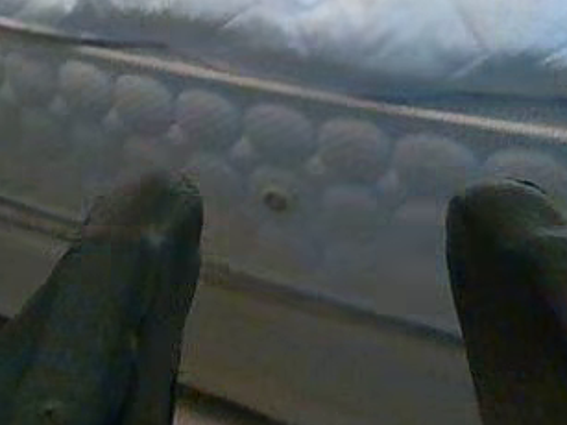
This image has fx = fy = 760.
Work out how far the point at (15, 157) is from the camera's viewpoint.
approximately 82.3 cm

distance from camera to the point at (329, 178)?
approximately 61.9 cm

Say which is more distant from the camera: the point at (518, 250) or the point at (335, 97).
the point at (335, 97)

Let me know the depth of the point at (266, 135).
approximately 62.5 cm

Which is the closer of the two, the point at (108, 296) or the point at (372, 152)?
the point at (108, 296)

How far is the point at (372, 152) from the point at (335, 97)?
approximately 5.2 cm

